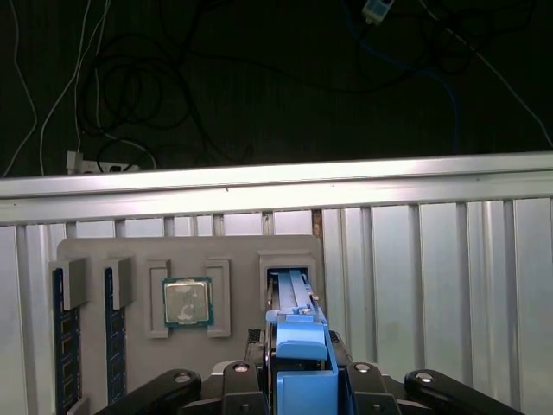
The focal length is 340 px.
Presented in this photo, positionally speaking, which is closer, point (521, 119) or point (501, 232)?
point (501, 232)

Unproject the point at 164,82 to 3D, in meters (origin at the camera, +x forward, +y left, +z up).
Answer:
(1.095, 0.361, 0.417)

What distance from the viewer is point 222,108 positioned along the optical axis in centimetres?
109.7

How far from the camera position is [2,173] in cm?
110.1

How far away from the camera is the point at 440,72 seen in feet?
3.64

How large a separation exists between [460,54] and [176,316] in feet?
4.08

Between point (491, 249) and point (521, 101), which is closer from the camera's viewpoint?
point (491, 249)

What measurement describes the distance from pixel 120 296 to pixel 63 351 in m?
0.06

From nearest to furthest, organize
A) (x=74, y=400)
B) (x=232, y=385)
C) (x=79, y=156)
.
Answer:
(x=232, y=385), (x=74, y=400), (x=79, y=156)

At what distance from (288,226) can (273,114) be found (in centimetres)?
88.5

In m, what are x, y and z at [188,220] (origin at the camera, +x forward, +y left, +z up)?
(0.276, 0.071, -0.006)

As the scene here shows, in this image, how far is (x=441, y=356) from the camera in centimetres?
28.3

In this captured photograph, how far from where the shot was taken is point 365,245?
281 millimetres

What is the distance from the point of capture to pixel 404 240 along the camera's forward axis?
0.922 ft

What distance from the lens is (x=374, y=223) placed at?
0.919 ft

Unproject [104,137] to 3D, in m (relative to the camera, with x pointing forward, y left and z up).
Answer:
(1.099, 0.559, 0.243)

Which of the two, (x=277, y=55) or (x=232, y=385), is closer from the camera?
(x=232, y=385)

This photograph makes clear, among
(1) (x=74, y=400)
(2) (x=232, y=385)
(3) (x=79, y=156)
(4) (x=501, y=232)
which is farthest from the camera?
(3) (x=79, y=156)

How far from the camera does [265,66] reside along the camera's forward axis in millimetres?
1096

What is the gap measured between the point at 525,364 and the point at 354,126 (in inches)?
36.21

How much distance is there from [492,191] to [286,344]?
247mm

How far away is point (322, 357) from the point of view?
4.66 inches

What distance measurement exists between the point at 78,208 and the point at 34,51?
45.59 inches
